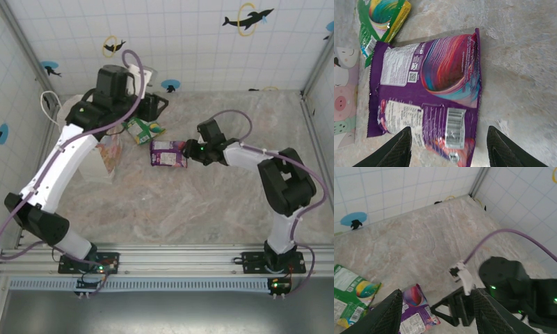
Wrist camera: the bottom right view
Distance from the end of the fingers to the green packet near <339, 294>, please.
387 millimetres.
